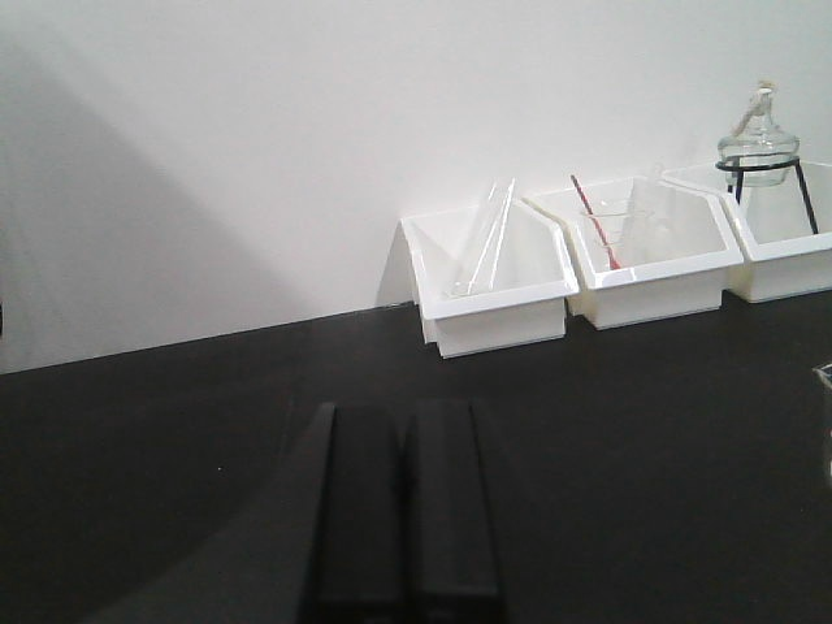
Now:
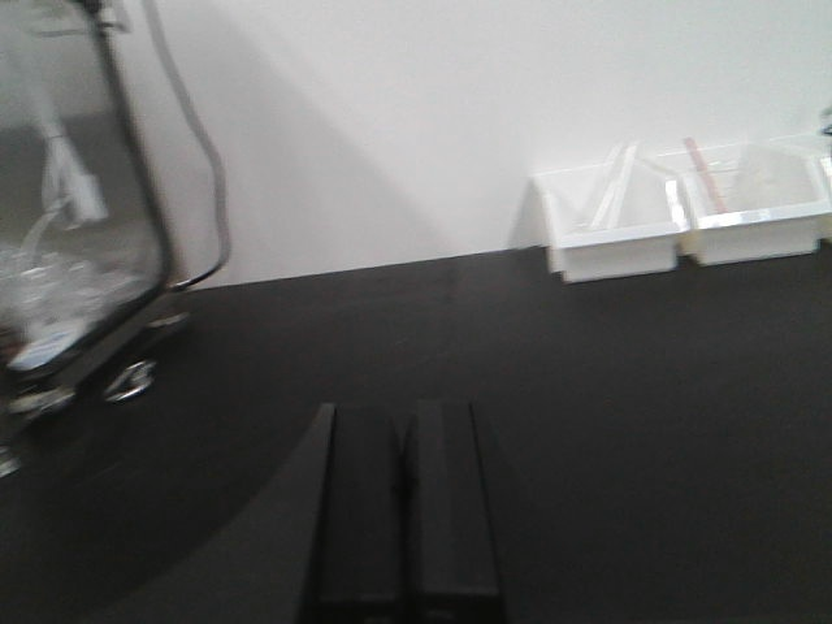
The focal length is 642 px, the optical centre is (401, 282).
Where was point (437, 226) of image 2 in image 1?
[289, 284]
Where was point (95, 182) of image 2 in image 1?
out of view
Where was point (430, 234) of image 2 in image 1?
[282, 293]
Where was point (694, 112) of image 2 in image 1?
[576, 144]
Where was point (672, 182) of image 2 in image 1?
[558, 231]
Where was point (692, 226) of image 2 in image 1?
[583, 286]
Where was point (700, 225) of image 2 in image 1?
[592, 284]
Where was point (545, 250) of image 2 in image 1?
[419, 311]
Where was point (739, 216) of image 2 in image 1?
[635, 272]
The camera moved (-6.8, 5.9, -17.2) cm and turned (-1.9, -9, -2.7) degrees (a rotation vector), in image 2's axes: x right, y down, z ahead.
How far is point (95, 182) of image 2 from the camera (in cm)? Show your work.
Match in image 1: out of view, so can't triangulate
Depth: about 79.8 cm
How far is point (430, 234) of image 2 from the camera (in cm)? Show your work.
Match in image 1: (282, 293)
Lens distortion: small
Without the rotation = (282, 293) rotated by (1.9, 9, 2.7) degrees = (384, 268)
Shift in x = 384 - 430 = -46 px
Pixels from centre = 384 - 401 = -17 px
Depth = (focal length * move right - pixels from centre * move ahead) / shift = (642 * (-6.8) - (-17) * (-17.2)) / (-46) = (-4365.6 - 292.4) / (-46) = -4658 / (-46) = 101.3 cm
